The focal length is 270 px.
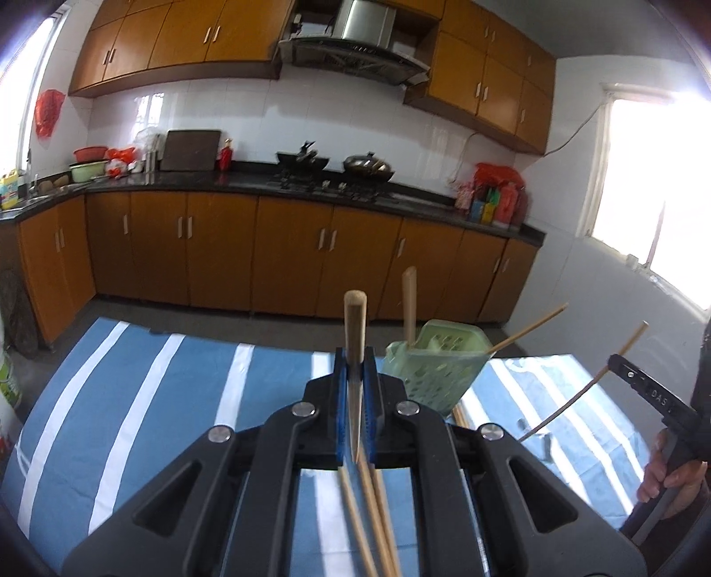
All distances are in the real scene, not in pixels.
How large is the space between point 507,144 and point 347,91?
4.365ft

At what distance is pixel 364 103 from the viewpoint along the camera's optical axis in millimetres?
1551

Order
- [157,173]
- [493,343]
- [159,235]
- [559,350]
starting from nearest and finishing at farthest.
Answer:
1. [159,235]
2. [157,173]
3. [559,350]
4. [493,343]

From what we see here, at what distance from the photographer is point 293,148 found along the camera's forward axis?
1.613 meters

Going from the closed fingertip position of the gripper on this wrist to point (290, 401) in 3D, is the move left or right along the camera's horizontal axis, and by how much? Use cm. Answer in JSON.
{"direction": "left", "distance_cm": 9.3}

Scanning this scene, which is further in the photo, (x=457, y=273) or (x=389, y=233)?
(x=457, y=273)

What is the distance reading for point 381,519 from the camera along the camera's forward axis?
0.733ft

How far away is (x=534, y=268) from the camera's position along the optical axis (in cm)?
174.1

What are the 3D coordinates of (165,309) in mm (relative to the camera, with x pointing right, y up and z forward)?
(-1150, -120, 1371)

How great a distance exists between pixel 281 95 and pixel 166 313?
156.6 centimetres

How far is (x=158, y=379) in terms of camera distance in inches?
12.47

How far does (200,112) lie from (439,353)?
200.8cm

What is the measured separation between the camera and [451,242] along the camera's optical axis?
5.043 feet

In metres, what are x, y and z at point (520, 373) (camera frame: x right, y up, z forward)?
(0.383, -0.194, 0.526)

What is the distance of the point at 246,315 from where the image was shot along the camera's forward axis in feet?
5.055

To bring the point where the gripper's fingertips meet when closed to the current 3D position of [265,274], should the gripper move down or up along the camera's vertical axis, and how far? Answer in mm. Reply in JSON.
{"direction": "up", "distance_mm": 117}

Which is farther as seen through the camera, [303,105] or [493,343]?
[493,343]

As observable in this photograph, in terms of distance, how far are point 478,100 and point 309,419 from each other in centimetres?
195.4

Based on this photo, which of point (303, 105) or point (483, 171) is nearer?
point (303, 105)

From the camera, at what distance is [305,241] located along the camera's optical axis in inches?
53.76

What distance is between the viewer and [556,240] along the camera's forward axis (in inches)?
60.70

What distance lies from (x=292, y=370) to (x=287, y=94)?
1.775m

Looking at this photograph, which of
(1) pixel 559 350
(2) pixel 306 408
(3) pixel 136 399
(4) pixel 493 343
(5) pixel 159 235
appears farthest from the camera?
(4) pixel 493 343

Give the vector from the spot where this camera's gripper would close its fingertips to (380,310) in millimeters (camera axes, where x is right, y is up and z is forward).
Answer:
(157, -92, 1537)

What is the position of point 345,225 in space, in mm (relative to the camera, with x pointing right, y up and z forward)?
(-46, 330, 1370)

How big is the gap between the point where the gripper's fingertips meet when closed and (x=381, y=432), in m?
0.061

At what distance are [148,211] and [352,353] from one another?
1.516 metres
